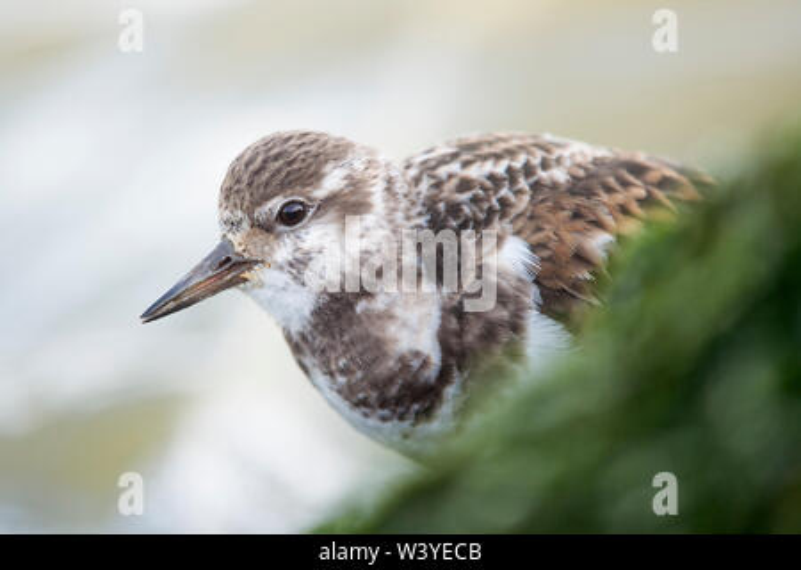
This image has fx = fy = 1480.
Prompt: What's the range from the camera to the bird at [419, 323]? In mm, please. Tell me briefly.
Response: The bird at [419, 323] has a depth from the camera of 260 millimeters.

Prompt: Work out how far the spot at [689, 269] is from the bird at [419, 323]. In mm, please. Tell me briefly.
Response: The Euclidean distance from the spot at [689, 269] to the bird at [419, 323] measures 128 millimeters.

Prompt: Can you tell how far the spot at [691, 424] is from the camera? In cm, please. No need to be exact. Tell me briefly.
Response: The spot at [691, 424] lies at roughly 14 centimeters from the camera.

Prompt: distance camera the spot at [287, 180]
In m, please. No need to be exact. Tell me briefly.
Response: Relative to the camera, the spot at [287, 180] sits at a depth of 0.27 meters.

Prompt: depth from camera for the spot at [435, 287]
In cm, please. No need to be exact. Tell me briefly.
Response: The estimated depth of the spot at [435, 287] from the camera is 26 centimeters.

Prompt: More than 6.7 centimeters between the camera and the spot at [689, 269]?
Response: yep

